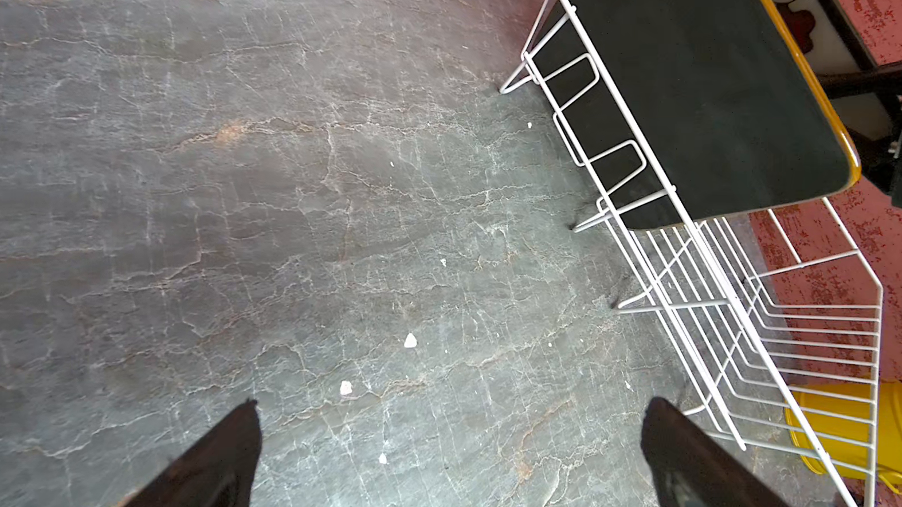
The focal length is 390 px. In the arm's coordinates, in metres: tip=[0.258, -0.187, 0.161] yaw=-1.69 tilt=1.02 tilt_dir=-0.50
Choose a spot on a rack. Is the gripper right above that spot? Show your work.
Rack: pixel (760, 350)
Going straight down, the gripper lands at: (304, 412)
Offset right in the image ≈ 0.280 m
Offset up in the image ≈ 0.032 m
Image right, in the arm's axes = (cos(yaw), sin(yaw)) = (cos(-1.69), sin(-1.69)) = (-0.119, -0.993)
Image up, in the arm's axes = (-sin(yaw), cos(yaw)) = (0.993, -0.119)
Move = offset right × image right + offset up × image up = 0.280 × (-0.119, -0.993) + 0.032 × (0.993, -0.119) = (-0.002, -0.282) m
Target = tip + move = (0.258, -0.187) + (-0.002, -0.282) = (0.256, -0.469) m
Distance to move = √((-0.002)² + (-0.282)²) = 0.282 m
Lined up (within 0.02 m)? 0.282 ≥ 0.02, so no
